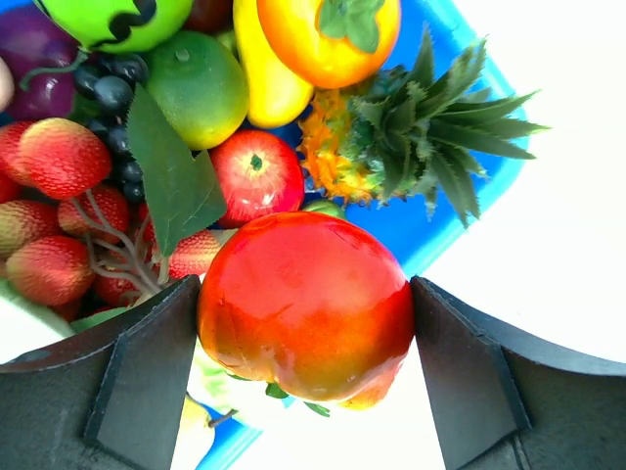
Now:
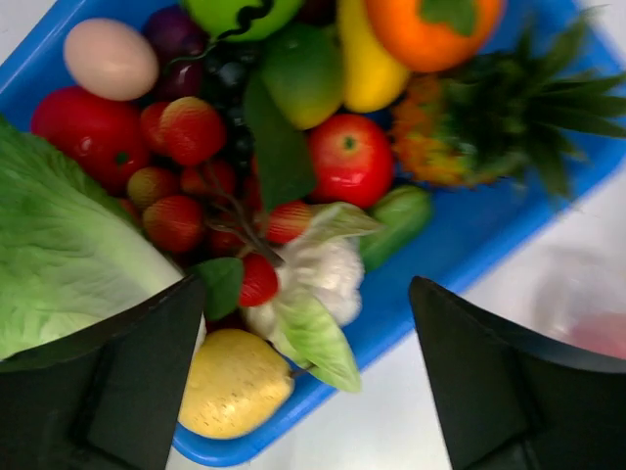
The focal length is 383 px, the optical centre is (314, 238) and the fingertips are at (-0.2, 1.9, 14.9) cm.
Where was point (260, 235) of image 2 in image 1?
[160, 277]
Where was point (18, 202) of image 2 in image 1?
out of view
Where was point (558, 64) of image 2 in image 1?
[457, 87]
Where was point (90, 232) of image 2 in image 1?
out of view
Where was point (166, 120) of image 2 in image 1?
[28, 147]
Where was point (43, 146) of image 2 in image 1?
out of view
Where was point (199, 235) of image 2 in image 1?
[84, 282]
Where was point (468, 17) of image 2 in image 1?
[368, 34]
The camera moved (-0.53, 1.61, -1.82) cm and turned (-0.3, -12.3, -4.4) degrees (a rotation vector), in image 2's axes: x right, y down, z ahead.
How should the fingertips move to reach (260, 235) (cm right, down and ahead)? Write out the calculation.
In image 1: (160, 277)
Lens distortion: small
Corrected for the turn = (160, 277) rotated by (0.3, 12.3, 4.4) degrees = (247, 265)
Shift in y = 265 - 235 = 30 px
Pixels from centre = 265 - 238 = 27 px
Depth = (focal length * move down - pixels from centre * move ahead) / shift = (383 * 1.61 - 27 * (-1.82)) / 30 = (616.63 - (-49.14)) / 30 = 665.77 / 30 = 22.2 cm
Right of the camera = (x - centre x) * depth / focal length = (260 - 314) * 22.2 / 383 = -3.1 cm
Down from the camera = (y - centre y) * depth / focal length = (235 - 238) * 22.2 / 383 = -0.2 cm
From the fingertips = (right, down, depth) - fingertips = (-3.1, -0.2, 22.2) - (-0.2, 1.9, 14.9) = (-2.9, -2.1, 7.3) cm
Between the fingers? no
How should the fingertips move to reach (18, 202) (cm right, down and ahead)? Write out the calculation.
In image 1: out of view, so can't triangulate
Depth by eye: about 18.0 cm
Right of the camera: about -14.2 cm
Down from the camera: about -1.7 cm
From the fingertips = (right, down, depth) - fingertips = (-14.2, -1.7, 18.0) - (-0.2, 1.9, 14.9) = (-14.0, -3.6, 3.1) cm
Between the fingers? no
